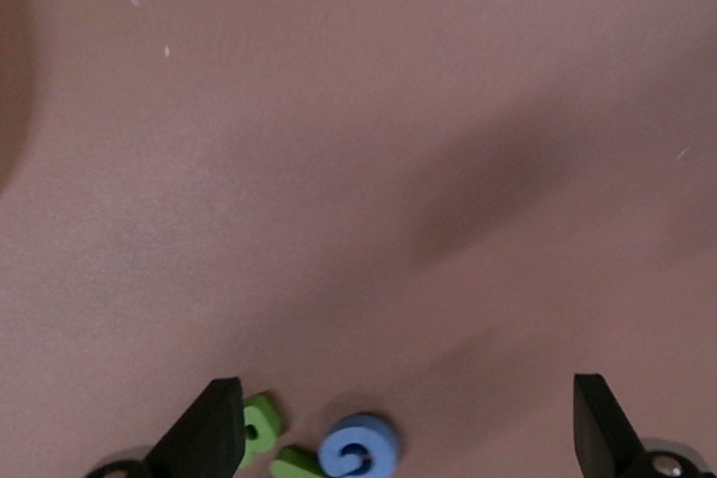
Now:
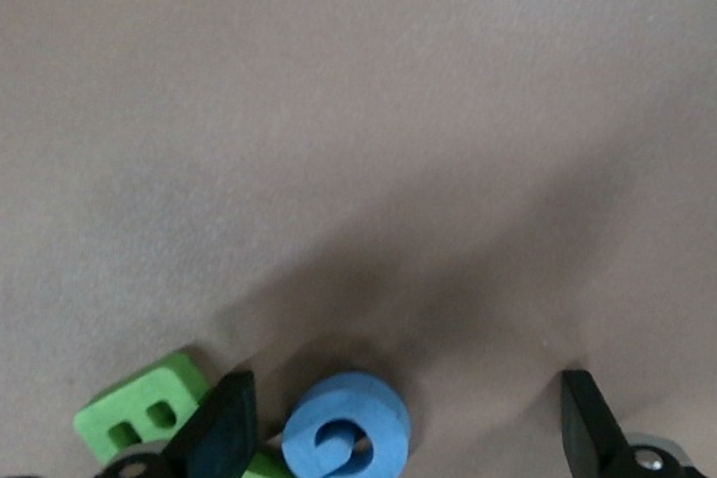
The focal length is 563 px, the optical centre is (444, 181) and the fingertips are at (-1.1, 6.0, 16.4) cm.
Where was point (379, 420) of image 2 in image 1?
[378, 445]
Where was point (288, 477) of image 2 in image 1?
[321, 473]
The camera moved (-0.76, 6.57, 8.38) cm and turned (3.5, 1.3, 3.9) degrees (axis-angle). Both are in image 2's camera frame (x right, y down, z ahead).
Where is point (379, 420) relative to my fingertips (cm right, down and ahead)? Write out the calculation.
Same point in image 1: (378, 445)
Lens distortion: small
Corrected for the turn = (378, 445) rotated by (-3.5, -1.3, -3.9) degrees = (383, 494)
Disparity in y = 494 - 420 = 74 px
Pixels from centre = 494 - 181 = 313 px
Depth = (focal length * move down - pixels from centre * move ahead) / disparity = (563 * 6.57 - 313 * 8.38) / 74 = (3698.91 - 2622.94) / 74 = 1075.97 / 74 = 14.5 cm
Right of the camera = (x - centre x) * depth / focal length = (379 - 444) * 14.5 / 563 = -1.7 cm
Down from the camera = (y - centre y) * depth / focal length = (420 - 181) * 14.5 / 563 = 6.2 cm
Offset = (right, down, depth) - fingertips = (-1.7, 6.2, 14.5) - (-1.1, 6.0, 16.4) = (-0.6, 0.2, -1.9) cm
Would closing now pinch that exact spot? yes
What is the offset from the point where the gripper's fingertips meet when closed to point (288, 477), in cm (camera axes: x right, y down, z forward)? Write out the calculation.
Same point in image 1: (321, 473)
Lens distortion: small
Corrected for the turn = (321, 473) rotated by (-3.5, -1.3, -3.9) degrees = (325, 528)
Disparity in y = 528 - 477 = 51 px
Pixels from centre = 528 - 181 = 347 px
Depth = (focal length * move down - pixels from centre * move ahead) / disparity = (563 * 6.57 - 347 * 8.38) / 51 = (3698.91 - 2907.86) / 51 = 791.05 / 51 = 15.5 cm
Right of the camera = (x - centre x) * depth / focal length = (288 - 444) * 15.5 / 563 = -4.3 cm
Down from the camera = (y - centre y) * depth / focal length = (477 - 181) * 15.5 / 563 = 8.1 cm
Offset = (right, down, depth) - fingertips = (-4.3, 8.1, 15.5) - (-1.1, 6.0, 16.4) = (-3.2, 2.1, -0.9) cm
Would closing now pinch that exact spot? no
